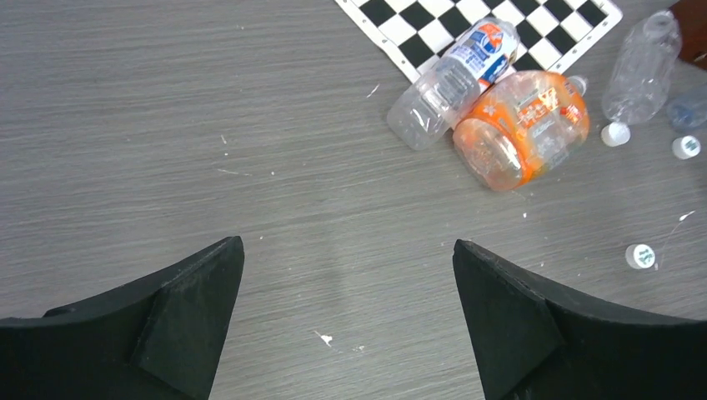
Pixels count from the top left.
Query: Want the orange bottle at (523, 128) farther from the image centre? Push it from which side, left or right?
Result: left
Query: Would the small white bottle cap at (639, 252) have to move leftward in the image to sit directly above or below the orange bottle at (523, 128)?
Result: yes
